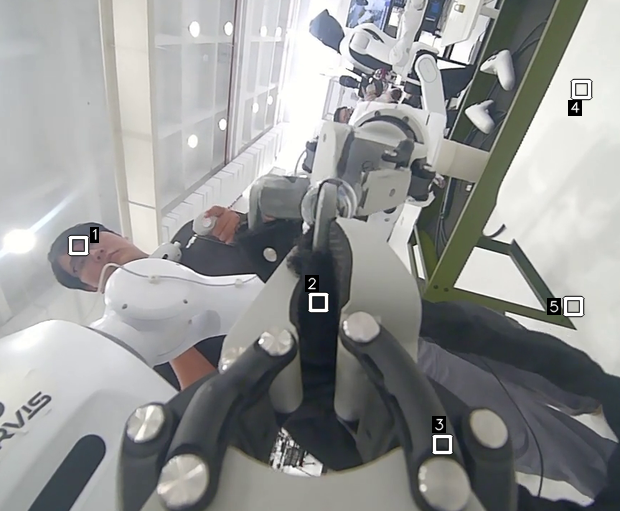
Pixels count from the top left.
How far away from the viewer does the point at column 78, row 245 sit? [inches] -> 34.8 inches.
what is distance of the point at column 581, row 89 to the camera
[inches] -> 16.1 inches.
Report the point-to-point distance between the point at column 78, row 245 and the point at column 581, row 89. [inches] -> 42.2 inches.
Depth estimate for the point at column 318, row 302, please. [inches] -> 4.8 inches.
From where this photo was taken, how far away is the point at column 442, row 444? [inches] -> 2.6 inches.
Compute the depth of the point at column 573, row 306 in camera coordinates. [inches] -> 14.7 inches.
